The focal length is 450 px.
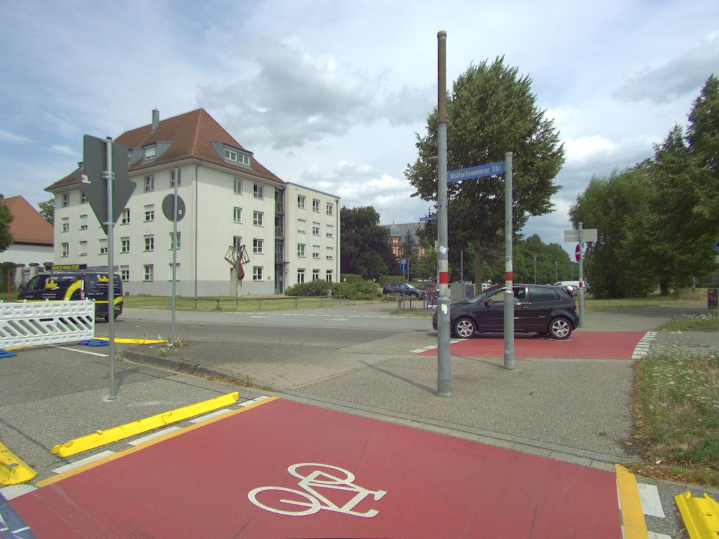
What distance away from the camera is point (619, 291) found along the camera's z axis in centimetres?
4078

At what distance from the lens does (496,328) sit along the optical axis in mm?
12014

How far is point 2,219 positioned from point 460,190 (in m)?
35.6

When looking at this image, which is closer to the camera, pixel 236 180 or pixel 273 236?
pixel 236 180

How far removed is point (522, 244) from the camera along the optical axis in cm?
2183

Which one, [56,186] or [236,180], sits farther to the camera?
[56,186]

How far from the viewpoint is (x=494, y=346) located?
10.3 m

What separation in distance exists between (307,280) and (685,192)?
38313mm

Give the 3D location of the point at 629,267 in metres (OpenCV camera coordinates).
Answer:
(21.80, -0.13, 37.34)

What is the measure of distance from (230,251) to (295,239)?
10.1m

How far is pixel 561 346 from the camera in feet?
34.7

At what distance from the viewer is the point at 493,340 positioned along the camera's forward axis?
472 inches

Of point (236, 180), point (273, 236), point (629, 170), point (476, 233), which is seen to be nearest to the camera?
point (476, 233)

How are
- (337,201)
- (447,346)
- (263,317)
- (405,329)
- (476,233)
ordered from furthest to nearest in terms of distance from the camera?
1. (337,201)
2. (476,233)
3. (263,317)
4. (405,329)
5. (447,346)

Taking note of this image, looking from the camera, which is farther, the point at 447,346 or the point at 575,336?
the point at 575,336

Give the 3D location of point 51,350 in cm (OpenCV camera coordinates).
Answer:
(-700, 179, 988)

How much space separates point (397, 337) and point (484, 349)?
2946 millimetres

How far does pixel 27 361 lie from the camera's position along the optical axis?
27.3 feet

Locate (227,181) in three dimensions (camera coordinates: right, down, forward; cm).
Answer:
(-1234, -794, 4110)

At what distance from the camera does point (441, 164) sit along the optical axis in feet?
19.0

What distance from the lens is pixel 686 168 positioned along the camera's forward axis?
19.6m

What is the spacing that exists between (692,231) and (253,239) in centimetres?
3449

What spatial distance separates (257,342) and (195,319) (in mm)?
10270
